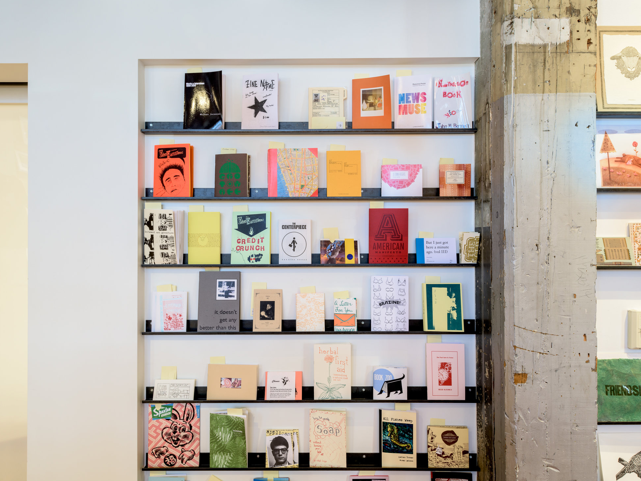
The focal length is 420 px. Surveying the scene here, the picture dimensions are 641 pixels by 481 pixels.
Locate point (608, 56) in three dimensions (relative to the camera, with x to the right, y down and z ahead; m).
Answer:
(1.51, -0.96, 2.30)

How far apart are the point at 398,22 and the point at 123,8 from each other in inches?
56.9

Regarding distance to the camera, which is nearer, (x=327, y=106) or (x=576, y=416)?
(x=576, y=416)

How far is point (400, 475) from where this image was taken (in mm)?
2296

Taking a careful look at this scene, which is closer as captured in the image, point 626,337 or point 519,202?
point 519,202

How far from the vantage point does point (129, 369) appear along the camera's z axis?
2.16 metres

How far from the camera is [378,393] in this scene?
2.28m

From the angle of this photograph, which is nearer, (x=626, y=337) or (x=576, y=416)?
(x=576, y=416)

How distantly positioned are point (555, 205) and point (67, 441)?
2.66m

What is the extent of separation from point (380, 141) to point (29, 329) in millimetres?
2135

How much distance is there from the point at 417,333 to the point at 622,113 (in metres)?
1.57

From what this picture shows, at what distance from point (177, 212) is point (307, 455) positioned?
1.50 metres

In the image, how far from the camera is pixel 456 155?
2378mm

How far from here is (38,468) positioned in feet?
6.91

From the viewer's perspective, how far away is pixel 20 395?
2.37 m

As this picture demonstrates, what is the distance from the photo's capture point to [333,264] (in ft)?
7.42

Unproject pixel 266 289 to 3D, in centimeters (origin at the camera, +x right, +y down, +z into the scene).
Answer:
(-30, 27, 230)

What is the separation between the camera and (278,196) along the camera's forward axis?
2279 millimetres

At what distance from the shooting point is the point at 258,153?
7.73ft

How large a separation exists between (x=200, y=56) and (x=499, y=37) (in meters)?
1.49

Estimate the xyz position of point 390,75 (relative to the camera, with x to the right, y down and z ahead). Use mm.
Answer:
(383, -911, 2375)
